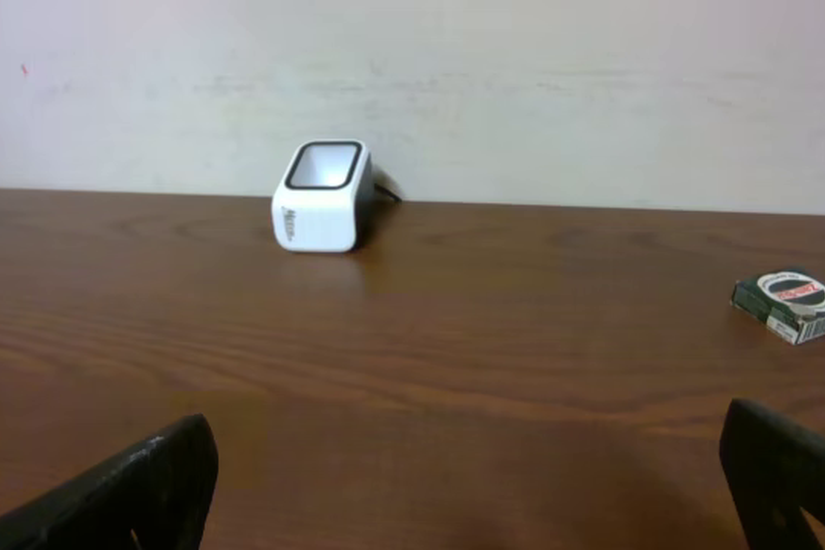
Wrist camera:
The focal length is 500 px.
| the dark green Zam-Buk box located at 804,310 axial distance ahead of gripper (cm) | 26 |
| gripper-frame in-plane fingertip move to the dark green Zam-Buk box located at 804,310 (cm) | 26 right and 11 down |
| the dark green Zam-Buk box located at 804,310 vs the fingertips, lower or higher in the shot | higher |
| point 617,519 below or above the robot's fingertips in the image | below |
